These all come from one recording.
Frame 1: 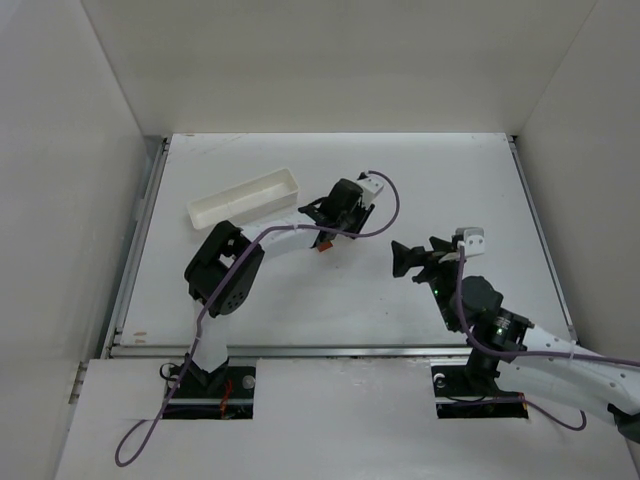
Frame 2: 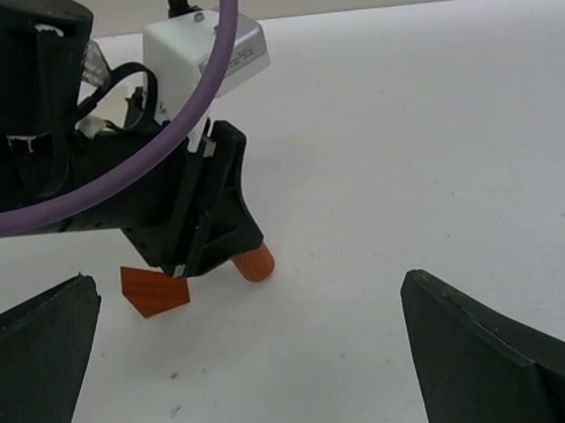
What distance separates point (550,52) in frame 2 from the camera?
532 millimetres

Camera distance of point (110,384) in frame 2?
410 millimetres

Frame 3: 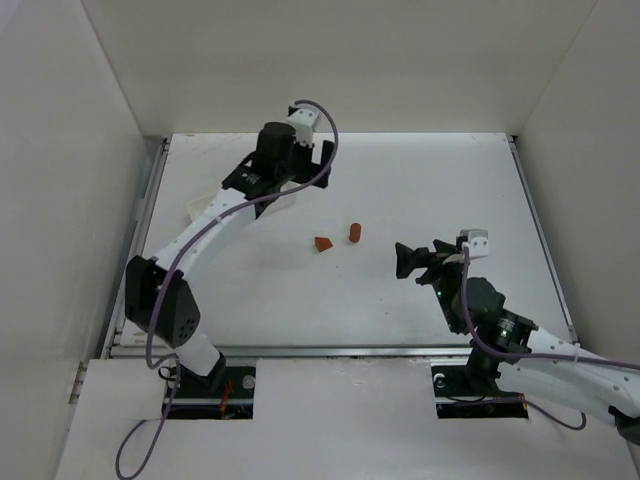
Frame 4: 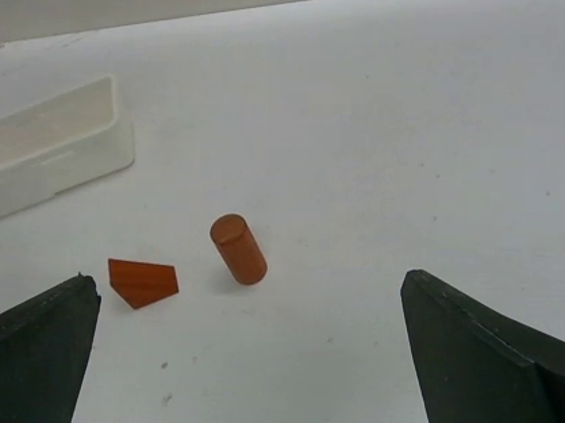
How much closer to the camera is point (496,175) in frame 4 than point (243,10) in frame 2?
263 millimetres

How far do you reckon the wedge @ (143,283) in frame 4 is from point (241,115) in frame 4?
219 millimetres

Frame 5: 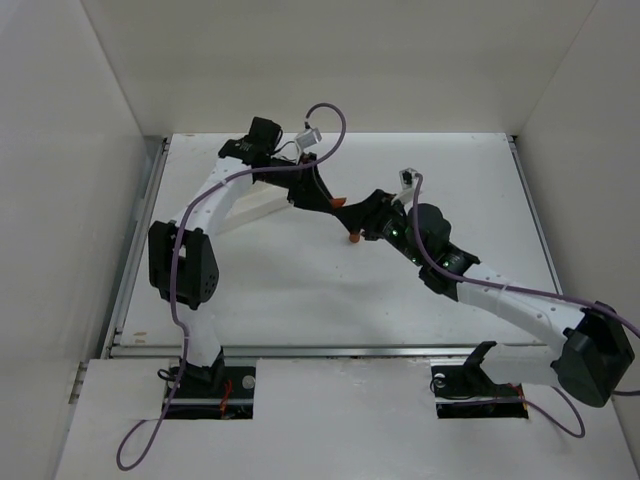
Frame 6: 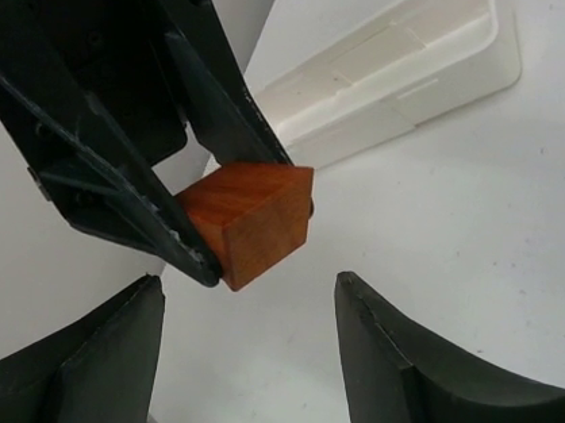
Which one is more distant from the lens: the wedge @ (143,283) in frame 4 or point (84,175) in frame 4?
point (84,175) in frame 4

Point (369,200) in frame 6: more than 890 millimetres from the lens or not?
no

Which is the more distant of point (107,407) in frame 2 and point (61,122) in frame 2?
point (107,407) in frame 2

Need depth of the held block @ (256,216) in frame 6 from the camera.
140 millimetres

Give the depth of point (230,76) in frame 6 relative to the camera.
172 millimetres

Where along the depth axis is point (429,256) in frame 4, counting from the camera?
406 millimetres

